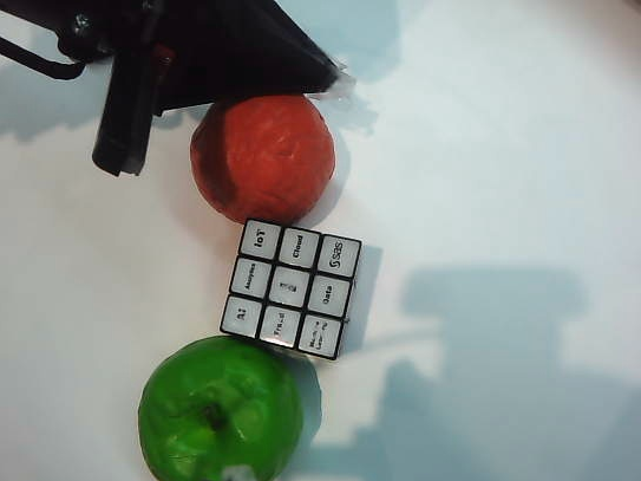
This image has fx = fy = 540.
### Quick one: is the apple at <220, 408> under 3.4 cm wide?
nope

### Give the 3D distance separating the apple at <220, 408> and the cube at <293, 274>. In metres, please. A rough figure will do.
~0.07 m

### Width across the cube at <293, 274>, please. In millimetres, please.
~55 mm

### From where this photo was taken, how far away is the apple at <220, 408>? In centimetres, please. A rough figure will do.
~24 cm

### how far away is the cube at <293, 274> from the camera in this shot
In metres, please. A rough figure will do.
~0.25 m

